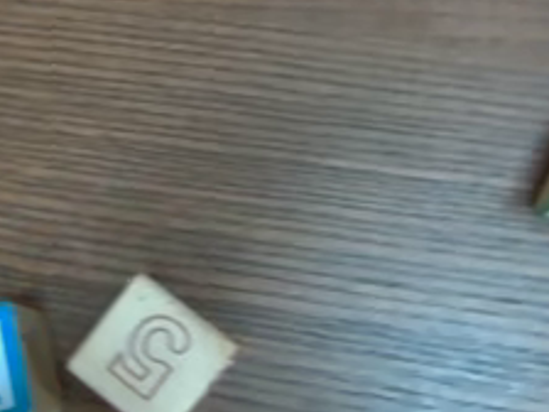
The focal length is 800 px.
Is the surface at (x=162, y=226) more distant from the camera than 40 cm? No
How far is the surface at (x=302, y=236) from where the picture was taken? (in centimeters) 22.4 cm.
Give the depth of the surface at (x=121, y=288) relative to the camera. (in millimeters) It's roughly 220 mm from the lens.
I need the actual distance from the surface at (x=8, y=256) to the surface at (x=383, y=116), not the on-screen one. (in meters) About 0.113 m.
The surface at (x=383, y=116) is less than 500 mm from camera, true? Yes
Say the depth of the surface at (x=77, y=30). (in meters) 0.237 m, roughly.
